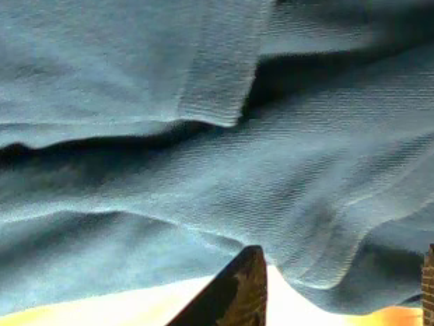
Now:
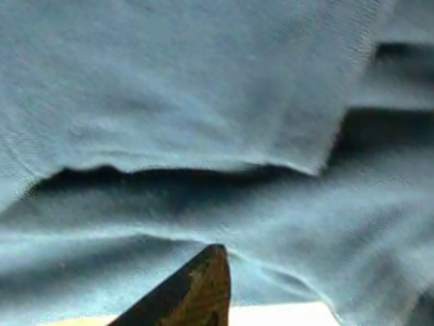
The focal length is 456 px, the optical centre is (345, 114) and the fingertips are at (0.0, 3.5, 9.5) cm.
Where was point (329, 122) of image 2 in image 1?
[243, 71]
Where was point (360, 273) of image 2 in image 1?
[295, 226]
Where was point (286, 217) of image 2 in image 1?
[211, 176]
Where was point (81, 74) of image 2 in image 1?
out of view
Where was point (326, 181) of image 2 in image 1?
[246, 133]
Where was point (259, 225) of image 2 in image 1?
[185, 188]
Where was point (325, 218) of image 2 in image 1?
[252, 173]
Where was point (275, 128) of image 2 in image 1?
[186, 83]
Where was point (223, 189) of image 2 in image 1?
[140, 154]
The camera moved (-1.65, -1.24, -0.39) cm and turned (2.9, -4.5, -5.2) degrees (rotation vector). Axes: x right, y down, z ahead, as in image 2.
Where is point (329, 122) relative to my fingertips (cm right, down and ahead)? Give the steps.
Same point in image 1: (243, 71)
Lens distortion: small
Without the rotation = (243, 71) rotated by (-2.9, 4.5, 5.2) degrees = (283, 87)
Disparity in x = 283 - 329 = -46 px
Pixels from centre = 283 - 345 = -62 px
Depth = (focal length * move right - pixels from centre * move ahead) / disparity = (456 * (-1.65) - (-62) * (-0.39)) / (-46) = (-752.4 - 24.18) / (-46) = -776.58 / (-46) = 16.9 cm
Right of the camera = (x - centre x) * depth / focal length = (329 - 345) * 16.9 / 456 = -0.6 cm
Down from the camera = (y - centre y) * depth / focal length = (122 - 114) * 16.9 / 456 = 0.3 cm
From the fingertips = (right, down, depth) - fingertips = (-0.6, 0.3, 16.9) - (0.0, 3.5, 9.5) = (-0.6, -3.2, 7.4) cm
Would closing now pinch that exact spot? no
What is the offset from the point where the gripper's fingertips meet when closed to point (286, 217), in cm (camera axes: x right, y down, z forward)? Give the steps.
Same point in image 1: (211, 176)
Lens distortion: small
Without the rotation = (211, 176) rotated by (-2.9, 4.5, 5.2) degrees = (242, 187)
Disparity in x = 242 - 286 = -44 px
Pixels from centre = 242 - 345 = -103 px
Depth = (focal length * move right - pixels from centre * move ahead) / disparity = (456 * (-1.65) - (-103) * (-0.39)) / (-44) = (-752.4 - 40.17) / (-44) = -792.57 / (-44) = 18.0 cm
Right of the camera = (x - centre x) * depth / focal length = (286 - 345) * 18.0 / 456 = -2.3 cm
Down from the camera = (y - centre y) * depth / focal length = (217 - 114) * 18.0 / 456 = 4.1 cm
From the fingertips = (right, down, depth) - fingertips = (-2.3, 4.1, 18.0) - (0.0, 3.5, 9.5) = (-2.3, 0.6, 8.5) cm
Would closing now pinch that exact spot? no
